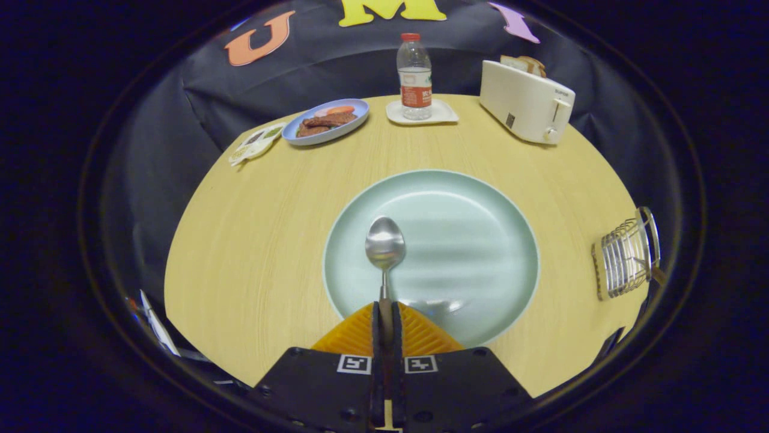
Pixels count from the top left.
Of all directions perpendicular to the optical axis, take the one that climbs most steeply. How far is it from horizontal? 33°
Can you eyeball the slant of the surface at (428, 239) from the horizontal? 2°
